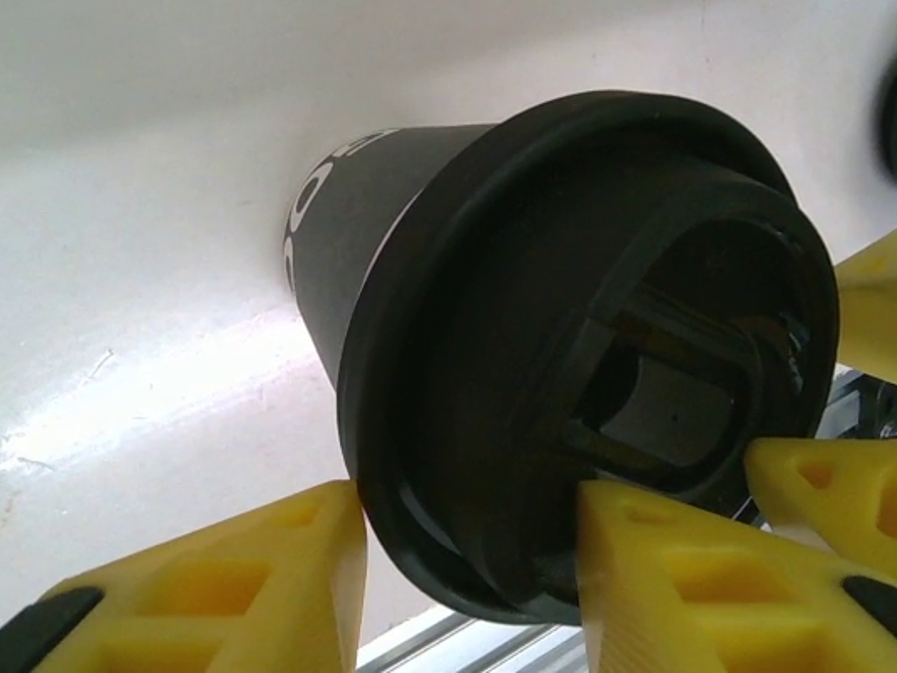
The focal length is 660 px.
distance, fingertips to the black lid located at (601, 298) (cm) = 4.0
